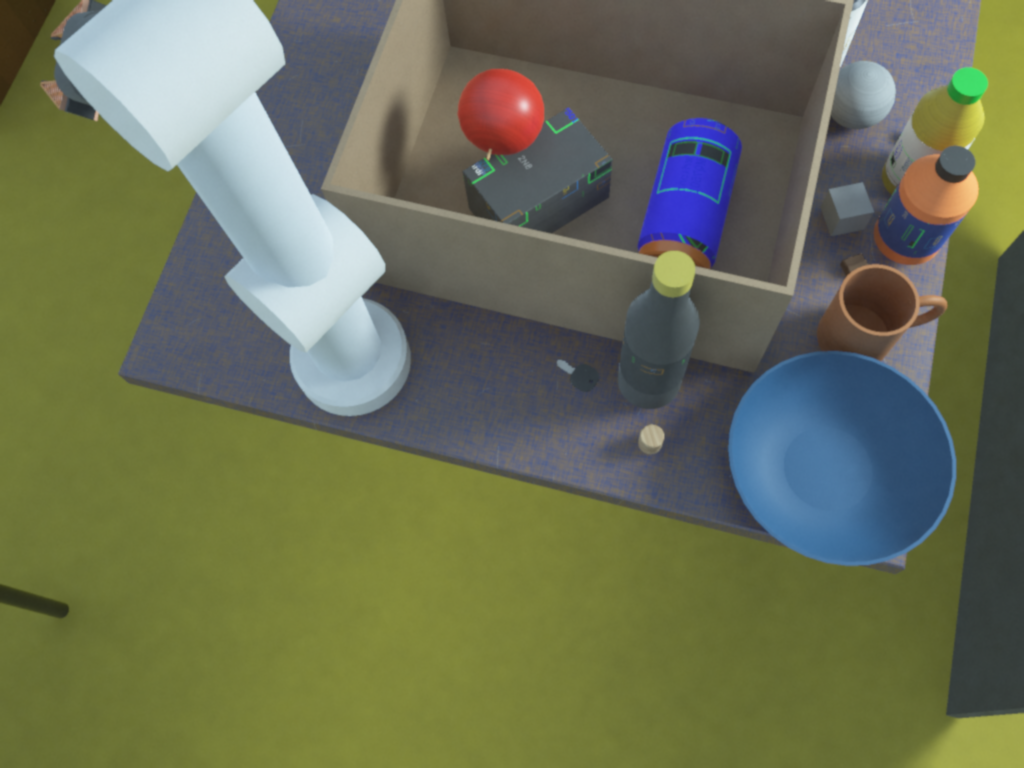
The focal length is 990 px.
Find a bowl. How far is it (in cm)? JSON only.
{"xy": [842, 458], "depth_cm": 90.1}
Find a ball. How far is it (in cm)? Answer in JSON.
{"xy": [862, 95], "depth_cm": 97.1}
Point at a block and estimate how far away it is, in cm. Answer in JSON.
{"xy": [847, 209], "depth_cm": 95.6}
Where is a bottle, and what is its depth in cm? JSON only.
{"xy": [939, 123], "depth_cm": 88.8}
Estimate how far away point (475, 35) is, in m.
1.06
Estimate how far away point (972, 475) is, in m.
1.73
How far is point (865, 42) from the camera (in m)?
1.06
